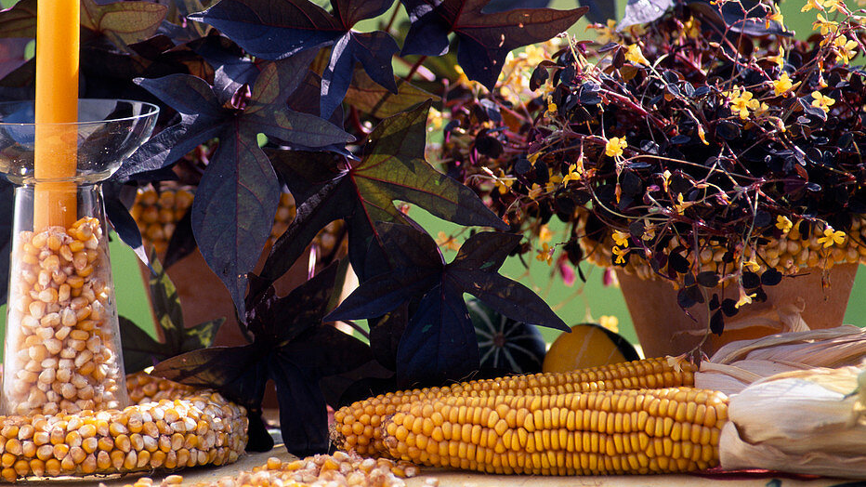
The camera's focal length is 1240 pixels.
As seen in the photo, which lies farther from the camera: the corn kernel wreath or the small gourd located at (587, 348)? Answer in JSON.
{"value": "small gourd"}
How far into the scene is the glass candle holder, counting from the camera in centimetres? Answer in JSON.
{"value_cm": 65.0}
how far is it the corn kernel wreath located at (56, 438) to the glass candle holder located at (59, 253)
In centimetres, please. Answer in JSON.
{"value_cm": 9.5}
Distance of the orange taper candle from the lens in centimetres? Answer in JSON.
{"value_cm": 66.2}
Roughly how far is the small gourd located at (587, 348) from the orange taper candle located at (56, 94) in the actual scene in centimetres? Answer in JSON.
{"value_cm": 34.8}
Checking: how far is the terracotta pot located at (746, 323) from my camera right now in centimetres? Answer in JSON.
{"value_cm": 69.9}
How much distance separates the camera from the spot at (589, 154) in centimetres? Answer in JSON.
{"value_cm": 69.7}
